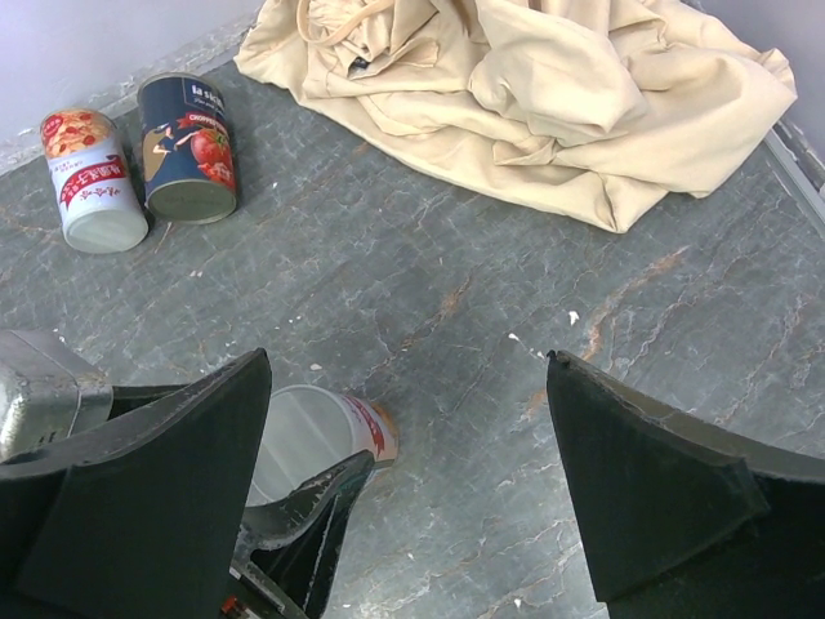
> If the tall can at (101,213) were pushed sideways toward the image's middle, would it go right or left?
right
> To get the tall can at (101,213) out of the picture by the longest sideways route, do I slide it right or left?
right
